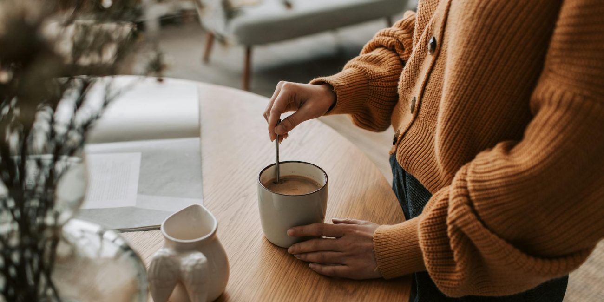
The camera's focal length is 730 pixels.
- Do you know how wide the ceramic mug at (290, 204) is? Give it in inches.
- Approx. 3.8 inches.
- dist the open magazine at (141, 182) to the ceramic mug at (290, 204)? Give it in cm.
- Approx. 28.9 centimetres.
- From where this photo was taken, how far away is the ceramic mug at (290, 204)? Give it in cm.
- Approx. 94.0 centimetres.
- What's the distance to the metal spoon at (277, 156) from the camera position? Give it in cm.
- Approx. 98.0 centimetres.
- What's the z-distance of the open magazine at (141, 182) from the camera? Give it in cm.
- Approx. 111.3 centimetres.
